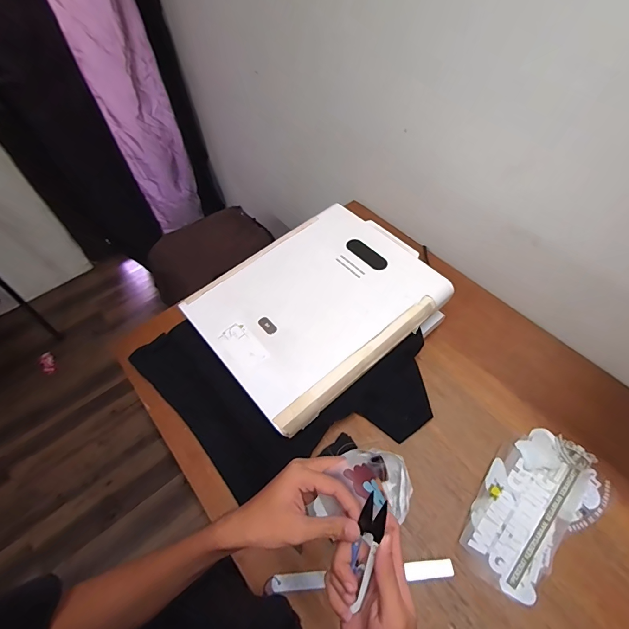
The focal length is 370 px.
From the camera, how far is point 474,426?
812mm

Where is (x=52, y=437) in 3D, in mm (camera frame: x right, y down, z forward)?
(-1176, 550, 1638)

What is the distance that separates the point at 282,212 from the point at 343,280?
180.7 centimetres

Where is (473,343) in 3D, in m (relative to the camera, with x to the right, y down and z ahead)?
(0.408, 0.076, 0.938)

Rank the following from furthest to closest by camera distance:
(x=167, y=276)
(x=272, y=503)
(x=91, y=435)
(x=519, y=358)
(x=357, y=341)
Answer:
(x=91, y=435) > (x=167, y=276) > (x=519, y=358) > (x=357, y=341) > (x=272, y=503)

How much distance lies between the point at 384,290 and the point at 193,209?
1.86 m

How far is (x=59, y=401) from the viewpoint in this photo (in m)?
1.74

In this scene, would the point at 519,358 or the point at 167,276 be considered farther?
the point at 167,276

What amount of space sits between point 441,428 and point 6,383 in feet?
6.64

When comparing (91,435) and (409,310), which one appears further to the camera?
(91,435)

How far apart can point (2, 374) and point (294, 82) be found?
7.008 ft

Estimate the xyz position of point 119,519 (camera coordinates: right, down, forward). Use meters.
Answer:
(-0.777, 0.815, 1.455)

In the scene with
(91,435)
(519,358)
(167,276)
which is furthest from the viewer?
(91,435)

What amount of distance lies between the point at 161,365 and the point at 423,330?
64.0 centimetres

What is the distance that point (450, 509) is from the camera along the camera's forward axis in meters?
0.73

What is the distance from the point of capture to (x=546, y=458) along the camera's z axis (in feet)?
2.55

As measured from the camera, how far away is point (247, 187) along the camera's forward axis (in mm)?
2490

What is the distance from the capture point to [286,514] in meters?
0.35

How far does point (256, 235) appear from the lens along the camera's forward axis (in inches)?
59.68

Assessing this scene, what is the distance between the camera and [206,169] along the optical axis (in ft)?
8.27

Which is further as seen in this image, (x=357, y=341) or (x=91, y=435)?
(x=91, y=435)

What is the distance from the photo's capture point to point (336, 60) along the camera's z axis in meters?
1.88

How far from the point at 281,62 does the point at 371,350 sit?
1853 mm
